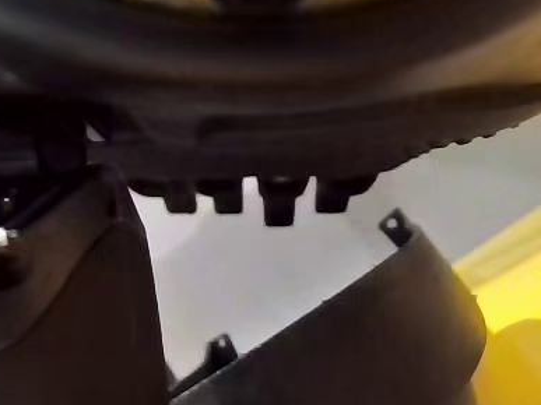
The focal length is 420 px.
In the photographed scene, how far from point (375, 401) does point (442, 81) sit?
7.3 centimetres

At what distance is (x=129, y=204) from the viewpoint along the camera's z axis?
0.213ft

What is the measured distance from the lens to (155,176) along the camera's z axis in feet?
0.23

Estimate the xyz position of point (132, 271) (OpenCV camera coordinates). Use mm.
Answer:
(-20, 10, 57)

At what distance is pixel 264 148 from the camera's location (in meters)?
0.06

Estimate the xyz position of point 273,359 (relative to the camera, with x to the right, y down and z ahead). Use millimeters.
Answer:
(1, 36, 95)

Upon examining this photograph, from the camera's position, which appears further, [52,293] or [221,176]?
[221,176]

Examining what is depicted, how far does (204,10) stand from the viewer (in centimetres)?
4.4

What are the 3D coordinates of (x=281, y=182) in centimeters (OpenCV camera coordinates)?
(0.2, -0.4, 8.6)

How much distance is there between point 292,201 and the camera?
10.2cm

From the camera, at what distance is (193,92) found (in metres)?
0.05

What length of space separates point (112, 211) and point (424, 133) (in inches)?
1.76

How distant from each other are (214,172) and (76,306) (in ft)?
0.10

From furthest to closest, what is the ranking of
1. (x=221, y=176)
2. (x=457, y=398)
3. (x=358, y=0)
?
(x=457, y=398)
(x=221, y=176)
(x=358, y=0)

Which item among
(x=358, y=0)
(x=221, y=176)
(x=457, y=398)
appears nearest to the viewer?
(x=358, y=0)

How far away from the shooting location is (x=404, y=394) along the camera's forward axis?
0.325 ft

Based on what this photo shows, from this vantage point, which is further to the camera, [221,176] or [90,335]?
[221,176]

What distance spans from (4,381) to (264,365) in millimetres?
62

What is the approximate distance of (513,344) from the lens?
19.2cm

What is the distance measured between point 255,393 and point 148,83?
0.224 ft

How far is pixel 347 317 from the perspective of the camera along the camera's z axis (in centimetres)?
10.8
